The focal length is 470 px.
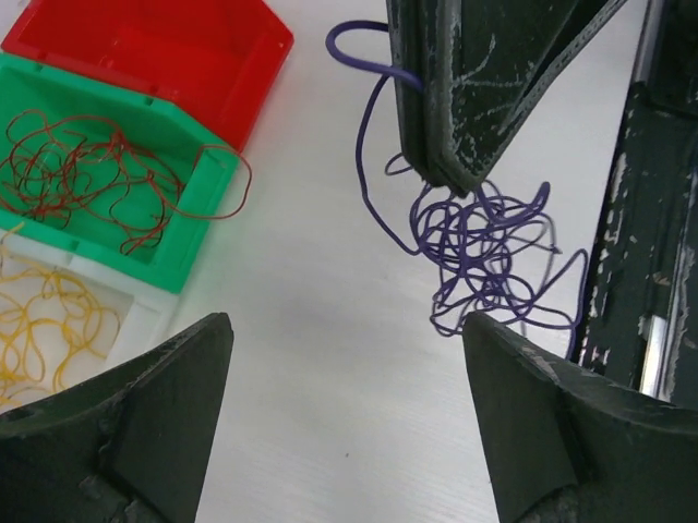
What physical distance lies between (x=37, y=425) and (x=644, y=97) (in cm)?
49.7

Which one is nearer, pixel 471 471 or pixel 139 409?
pixel 139 409

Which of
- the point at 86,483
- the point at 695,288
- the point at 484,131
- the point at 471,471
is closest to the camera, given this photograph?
the point at 86,483

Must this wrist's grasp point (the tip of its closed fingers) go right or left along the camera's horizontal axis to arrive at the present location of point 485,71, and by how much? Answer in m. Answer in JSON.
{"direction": "right", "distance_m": 0.026}

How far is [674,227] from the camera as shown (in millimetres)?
384

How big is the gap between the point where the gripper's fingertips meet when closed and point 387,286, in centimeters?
22.6

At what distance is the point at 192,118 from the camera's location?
34.1 cm

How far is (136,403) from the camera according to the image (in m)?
0.082

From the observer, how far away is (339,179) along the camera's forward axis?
39.8 centimetres

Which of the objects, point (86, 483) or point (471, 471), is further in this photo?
point (471, 471)

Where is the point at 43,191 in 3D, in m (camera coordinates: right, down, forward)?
(-0.249, -0.057, 0.381)

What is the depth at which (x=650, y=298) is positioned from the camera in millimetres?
369

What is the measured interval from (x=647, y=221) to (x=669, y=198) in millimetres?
30

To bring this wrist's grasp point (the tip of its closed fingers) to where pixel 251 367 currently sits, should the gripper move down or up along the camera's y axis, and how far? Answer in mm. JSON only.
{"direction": "down", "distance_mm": 61}

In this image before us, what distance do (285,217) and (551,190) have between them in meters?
0.225

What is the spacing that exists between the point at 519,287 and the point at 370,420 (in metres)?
0.156

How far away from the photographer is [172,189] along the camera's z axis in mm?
392

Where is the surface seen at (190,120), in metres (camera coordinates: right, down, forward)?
(-0.114, -0.102, 0.339)

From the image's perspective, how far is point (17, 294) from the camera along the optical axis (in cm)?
36.7

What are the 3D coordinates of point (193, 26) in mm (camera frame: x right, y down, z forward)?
(-137, -207, 414)

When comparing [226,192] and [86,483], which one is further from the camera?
[226,192]

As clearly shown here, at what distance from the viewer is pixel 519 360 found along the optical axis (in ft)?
0.329

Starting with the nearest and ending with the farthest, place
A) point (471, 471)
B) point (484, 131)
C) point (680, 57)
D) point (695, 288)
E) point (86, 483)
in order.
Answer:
1. point (86, 483)
2. point (484, 131)
3. point (471, 471)
4. point (695, 288)
5. point (680, 57)

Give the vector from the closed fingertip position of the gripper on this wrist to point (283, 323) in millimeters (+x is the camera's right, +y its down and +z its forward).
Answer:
(-50, 29, 216)

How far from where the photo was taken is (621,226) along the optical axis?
15.19 inches

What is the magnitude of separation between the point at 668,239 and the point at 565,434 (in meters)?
0.382

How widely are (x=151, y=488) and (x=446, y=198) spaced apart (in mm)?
339
